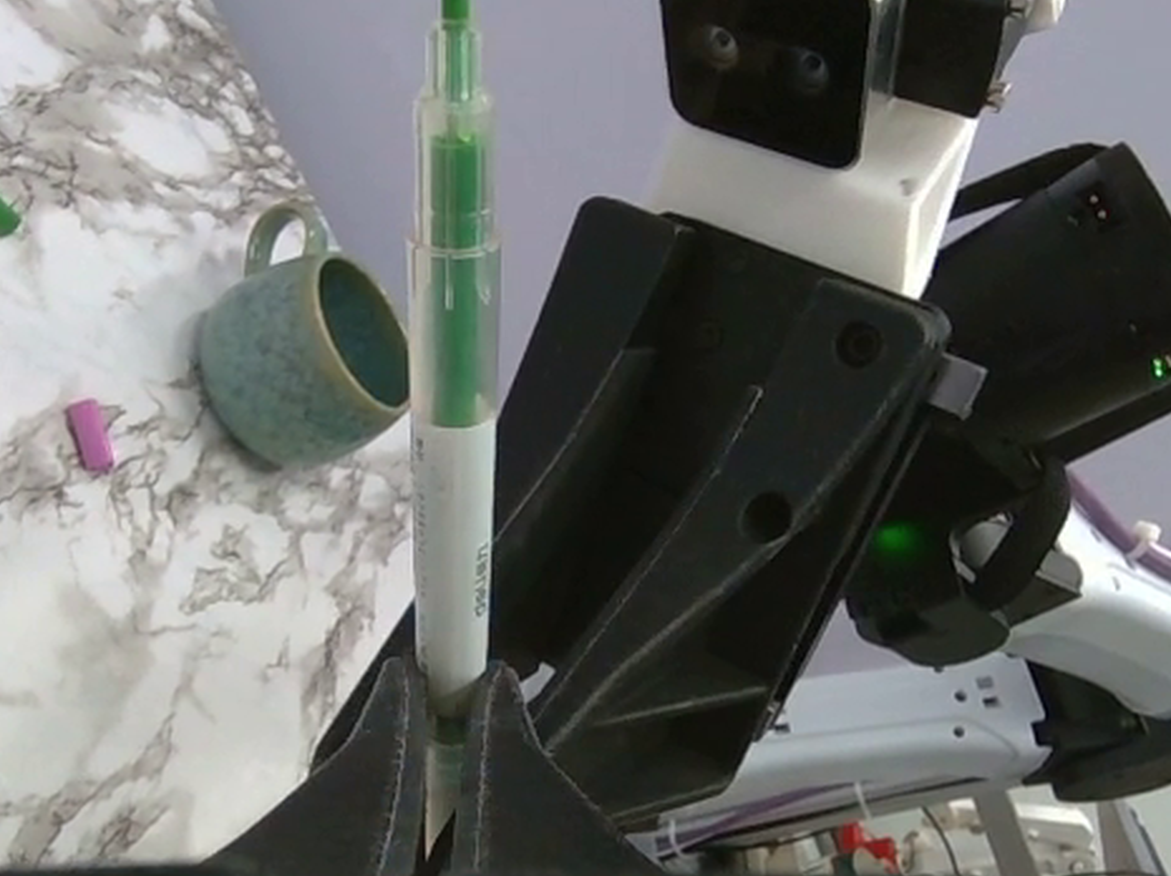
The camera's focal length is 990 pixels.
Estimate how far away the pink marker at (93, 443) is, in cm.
42.8
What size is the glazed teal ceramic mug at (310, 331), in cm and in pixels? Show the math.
Actual span ≈ 11.5 cm
Edges: (214, 411), (372, 282)
Apparent span = √((372 − 214)² + (411 − 282)²) = 204 px
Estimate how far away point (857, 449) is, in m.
0.16
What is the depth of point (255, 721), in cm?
48.1
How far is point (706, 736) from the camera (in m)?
0.20
